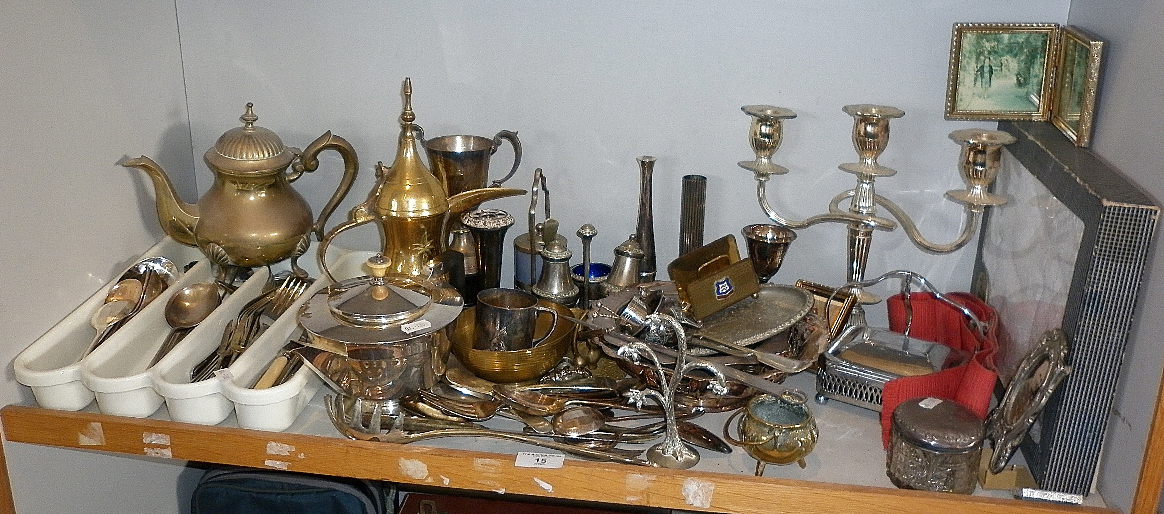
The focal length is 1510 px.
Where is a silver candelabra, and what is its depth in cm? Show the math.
Location: (865, 190)
Edge pixels: (739, 164), (1005, 199)
Size in the image = sqrt((1005 - 739)^2 + (199 - 164)^2) = 268 px
Actual size ≈ 27.7 cm
Distance from the camera = focal length * actual size / size in the image = 1510 * 27.7 / 268 = 156.1 cm
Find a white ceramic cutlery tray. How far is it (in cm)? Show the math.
Location: (171, 373)
Edge pixels: (18, 377), (363, 272)
Size in the image = sqrt((363 - 18)^2 + (377 - 272)^2) = 361 px
Actual size ≈ 35.2 cm
Distance from the camera = focal length * actual size / size in the image = 1510 * 35.2 / 361 = 147.2 cm
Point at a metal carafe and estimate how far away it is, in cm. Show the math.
Location: (250, 197)
Edge pixels: (157, 218), (357, 166)
Size in the image = sqrt((357 - 157)^2 + (218 - 166)^2) = 207 px
Actual size ≈ 22.0 cm
Distance from the camera = focal length * actual size / size in the image = 1510 * 22.0 / 207 = 160.5 cm
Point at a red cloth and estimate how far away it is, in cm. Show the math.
Location: (950, 335)
Edge pixels: (887, 447), (965, 293)
Size in the image = sqrt((965 - 887)^2 + (447 - 293)^2) = 173 px
Actual size ≈ 16.8 cm
Distance from the camera = focal length * actual size / size in the image = 1510 * 16.8 / 173 = 146.6 cm
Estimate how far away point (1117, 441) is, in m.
1.340
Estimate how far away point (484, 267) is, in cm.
164.4
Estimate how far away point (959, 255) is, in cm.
167.3
